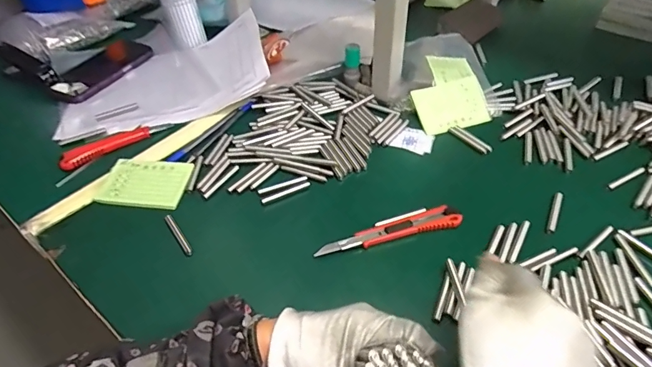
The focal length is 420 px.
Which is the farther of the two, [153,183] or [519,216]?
[153,183]

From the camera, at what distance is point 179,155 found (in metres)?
0.541

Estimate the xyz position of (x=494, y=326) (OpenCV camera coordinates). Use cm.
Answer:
(9.7, 8.2, 24.4)

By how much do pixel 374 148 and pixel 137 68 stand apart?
445mm

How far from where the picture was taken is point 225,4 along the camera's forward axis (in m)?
0.720

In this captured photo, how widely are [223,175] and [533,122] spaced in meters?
0.406

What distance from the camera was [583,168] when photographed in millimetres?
499

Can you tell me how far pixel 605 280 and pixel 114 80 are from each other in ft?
2.338

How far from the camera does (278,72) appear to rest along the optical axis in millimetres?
647

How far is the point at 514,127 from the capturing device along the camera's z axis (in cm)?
55.7

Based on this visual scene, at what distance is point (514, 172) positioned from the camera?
496mm

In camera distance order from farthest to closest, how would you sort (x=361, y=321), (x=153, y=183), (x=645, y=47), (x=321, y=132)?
(x=645, y=47) → (x=321, y=132) → (x=153, y=183) → (x=361, y=321)

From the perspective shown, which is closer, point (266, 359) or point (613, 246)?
point (266, 359)

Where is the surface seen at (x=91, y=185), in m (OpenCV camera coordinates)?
(-0.277, 0.002, 0.500)

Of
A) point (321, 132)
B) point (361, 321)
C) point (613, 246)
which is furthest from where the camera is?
point (321, 132)

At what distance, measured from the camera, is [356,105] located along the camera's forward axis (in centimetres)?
58.8

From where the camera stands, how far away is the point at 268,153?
0.521 metres

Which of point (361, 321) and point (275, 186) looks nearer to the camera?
point (361, 321)

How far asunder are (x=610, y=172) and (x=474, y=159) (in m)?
0.154

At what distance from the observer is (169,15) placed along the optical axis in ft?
2.325

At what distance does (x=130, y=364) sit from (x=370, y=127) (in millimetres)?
389

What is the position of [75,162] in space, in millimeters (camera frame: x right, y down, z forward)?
(-310, -26, 524)

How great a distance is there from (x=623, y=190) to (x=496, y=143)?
145 millimetres
